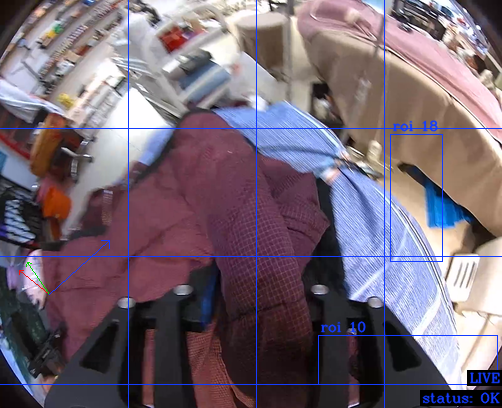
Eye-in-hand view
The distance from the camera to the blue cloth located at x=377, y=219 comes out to 227 mm.
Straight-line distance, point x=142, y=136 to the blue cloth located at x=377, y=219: 1656 mm.
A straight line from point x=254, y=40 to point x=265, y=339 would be 1231 mm long.
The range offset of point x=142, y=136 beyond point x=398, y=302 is 1163 mm.
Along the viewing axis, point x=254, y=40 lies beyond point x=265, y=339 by 739 mm.
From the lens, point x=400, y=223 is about 215 mm away.
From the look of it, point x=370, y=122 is 603 mm from the camera.
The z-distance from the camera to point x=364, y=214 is 231 mm.
